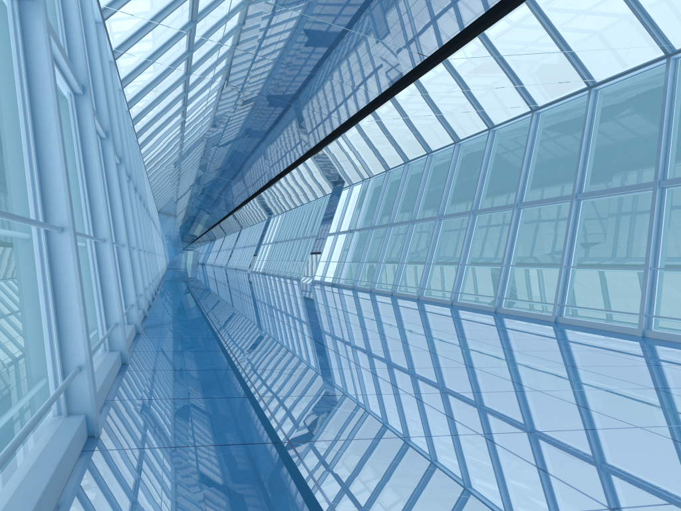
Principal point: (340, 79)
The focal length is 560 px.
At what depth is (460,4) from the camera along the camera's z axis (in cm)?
627

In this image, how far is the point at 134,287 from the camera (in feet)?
21.1

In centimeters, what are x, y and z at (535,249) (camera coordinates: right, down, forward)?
(1340, 1165, 3878)

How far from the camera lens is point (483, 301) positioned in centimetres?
3530

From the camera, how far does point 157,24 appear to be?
8831 millimetres

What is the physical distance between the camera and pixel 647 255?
850 cm

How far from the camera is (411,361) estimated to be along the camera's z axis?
5145 mm

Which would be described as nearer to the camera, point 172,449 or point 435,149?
point 172,449

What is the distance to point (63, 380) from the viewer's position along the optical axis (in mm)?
2692

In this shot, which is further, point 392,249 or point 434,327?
point 392,249

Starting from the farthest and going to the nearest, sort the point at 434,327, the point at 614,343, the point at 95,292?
the point at 95,292, the point at 434,327, the point at 614,343

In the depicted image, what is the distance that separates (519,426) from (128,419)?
2114 millimetres

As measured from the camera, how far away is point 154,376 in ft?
13.4

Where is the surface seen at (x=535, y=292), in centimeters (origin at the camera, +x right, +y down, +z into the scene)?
(1298, 1417, 3756)

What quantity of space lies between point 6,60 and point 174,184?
30.5ft

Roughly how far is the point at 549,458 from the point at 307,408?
4.56 feet

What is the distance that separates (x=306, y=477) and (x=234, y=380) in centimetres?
198

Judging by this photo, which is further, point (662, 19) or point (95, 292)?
point (95, 292)

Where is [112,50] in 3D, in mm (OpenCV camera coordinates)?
(-4265, -555, 10513)

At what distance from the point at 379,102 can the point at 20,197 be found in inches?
499

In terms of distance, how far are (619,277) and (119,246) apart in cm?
4385

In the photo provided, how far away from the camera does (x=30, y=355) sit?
47.5 feet

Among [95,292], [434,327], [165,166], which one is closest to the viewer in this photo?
[434,327]
